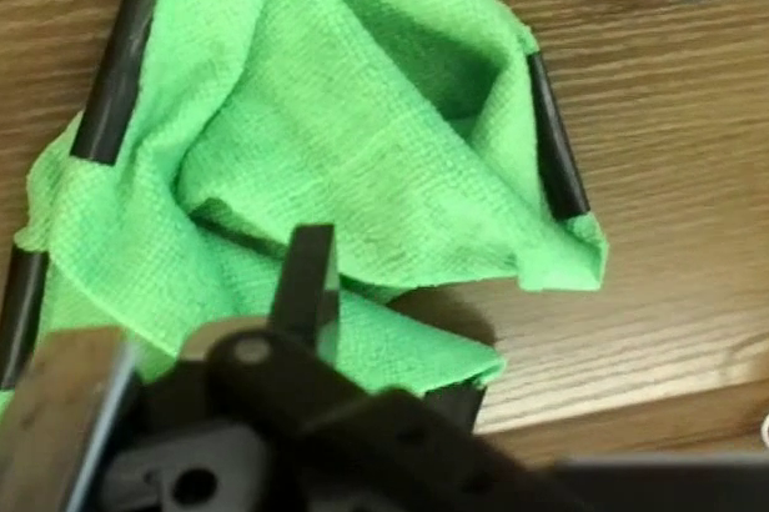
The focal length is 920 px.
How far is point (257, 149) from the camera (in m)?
0.256
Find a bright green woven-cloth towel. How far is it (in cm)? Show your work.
Location: (337, 104)
Edges: (28, 182), (535, 154)
Apparent size = sqrt((535 - 28)^2 + (182 - 154)^2) = 508 px
Real size ≈ 14.1 cm
Distance = focal length * real size / apparent size = 920 * 14.1 / 508 = 25.5 cm
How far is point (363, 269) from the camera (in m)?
0.262
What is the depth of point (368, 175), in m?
0.251
